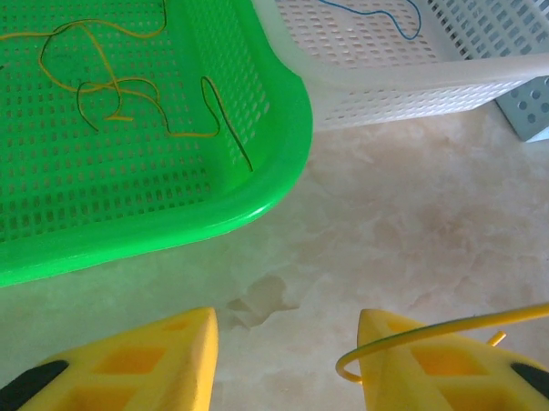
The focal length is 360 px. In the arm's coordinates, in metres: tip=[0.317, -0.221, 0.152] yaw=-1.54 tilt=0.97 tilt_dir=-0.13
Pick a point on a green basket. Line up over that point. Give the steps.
Green basket: at (273, 128)
Spot straight below the gripper: (234, 359)
Offset right in the image: about 0.003 m
Offset up in the image: about 0.102 m
Image right, in the arm's axes = (cos(yaw), sin(yaw)) = (cos(-1.54), sin(-1.54)) = (0.031, -1.000)
Image up, in the arm's axes = (-sin(yaw), cos(yaw)) = (1.000, 0.031)
Move = offset right * image right + offset up * image up = 0.003 * (0.031, -1.000) + 0.102 * (1.000, 0.031) = (0.102, 0.000) m
Target = tip + move = (0.317, -0.221) + (0.102, 0.000) = (0.419, -0.221) m
Distance to move = sqrt(0.102^2 + 0.000^2) = 0.102 m
Lined up before the move (within 0.02 m)? 0.102 >= 0.02, so no
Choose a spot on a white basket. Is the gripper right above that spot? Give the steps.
White basket: at (437, 75)
Spot straight below the gripper: (234, 359)
Offset right in the image: about 0.092 m
Offset up in the image: about 0.143 m
Image right, in the arm's axes = (cos(yaw), sin(yaw)) = (cos(-1.54), sin(-1.54)) = (0.031, -1.000)
Image up, in the arm's axes = (-sin(yaw), cos(yaw)) = (1.000, 0.031)
Move = offset right * image right + offset up * image up = 0.092 * (0.031, -1.000) + 0.143 * (1.000, 0.031) = (0.146, -0.088) m
Target = tip + move = (0.317, -0.221) + (0.146, -0.088) = (0.463, -0.309) m
Distance to move = sqrt(0.146^2 + (-0.088)^2) = 0.170 m
Lined up (within 0.02 m)? 0.170 >= 0.02, so no
